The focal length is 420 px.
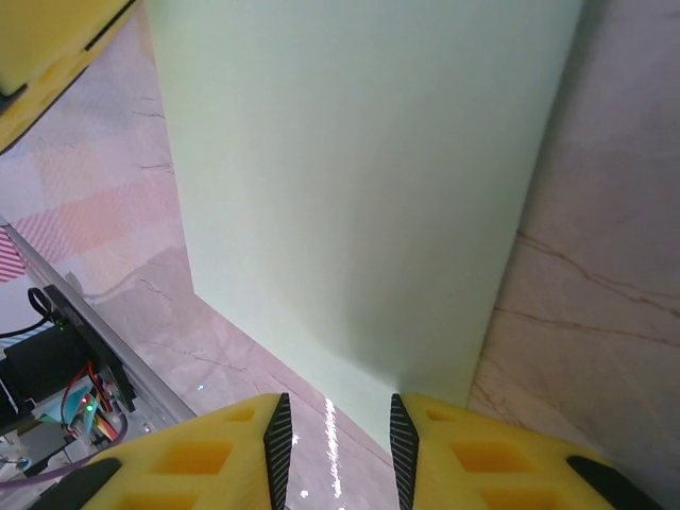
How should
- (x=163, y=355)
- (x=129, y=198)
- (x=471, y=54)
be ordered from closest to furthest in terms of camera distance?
(x=471, y=54) < (x=129, y=198) < (x=163, y=355)

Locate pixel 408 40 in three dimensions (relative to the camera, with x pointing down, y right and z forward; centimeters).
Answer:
(-2.9, 1.0, 5.6)

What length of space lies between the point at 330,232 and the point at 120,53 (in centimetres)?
8.5

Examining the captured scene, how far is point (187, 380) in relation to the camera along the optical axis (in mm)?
225

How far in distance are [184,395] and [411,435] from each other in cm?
20.7

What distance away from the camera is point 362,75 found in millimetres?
63

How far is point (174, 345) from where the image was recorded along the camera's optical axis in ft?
0.695

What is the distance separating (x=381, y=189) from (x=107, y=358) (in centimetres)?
38.2

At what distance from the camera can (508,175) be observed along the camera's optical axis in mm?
54

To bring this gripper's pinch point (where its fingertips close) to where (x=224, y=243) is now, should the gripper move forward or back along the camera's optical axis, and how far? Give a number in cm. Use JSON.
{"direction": "forward", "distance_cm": 2.8}

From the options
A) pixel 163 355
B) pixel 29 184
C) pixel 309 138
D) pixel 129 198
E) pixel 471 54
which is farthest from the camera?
pixel 29 184

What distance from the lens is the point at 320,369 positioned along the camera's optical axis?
0.371 feet

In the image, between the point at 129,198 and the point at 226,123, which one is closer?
the point at 226,123

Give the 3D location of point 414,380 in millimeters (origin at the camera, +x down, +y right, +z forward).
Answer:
(26, 17, 87)

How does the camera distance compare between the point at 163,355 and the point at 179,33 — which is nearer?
the point at 179,33

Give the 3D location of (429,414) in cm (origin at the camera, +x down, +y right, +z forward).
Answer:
(2.9, 1.8, 7.7)

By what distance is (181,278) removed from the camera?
161 millimetres

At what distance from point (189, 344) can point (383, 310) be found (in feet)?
0.445

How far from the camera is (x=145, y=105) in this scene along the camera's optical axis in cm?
11.9

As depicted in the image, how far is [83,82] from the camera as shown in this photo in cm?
14.4

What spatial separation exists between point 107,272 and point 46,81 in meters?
0.184

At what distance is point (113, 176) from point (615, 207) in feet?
0.560

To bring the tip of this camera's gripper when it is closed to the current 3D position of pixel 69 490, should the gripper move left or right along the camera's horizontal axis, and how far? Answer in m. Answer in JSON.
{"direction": "left", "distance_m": 0.037}

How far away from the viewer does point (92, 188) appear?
0.633ft

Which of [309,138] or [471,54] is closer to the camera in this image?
[471,54]

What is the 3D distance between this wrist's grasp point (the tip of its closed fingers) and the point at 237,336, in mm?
64

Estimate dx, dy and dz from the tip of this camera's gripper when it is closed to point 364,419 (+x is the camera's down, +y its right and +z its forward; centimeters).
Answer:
(0.7, 0.6, 1.5)
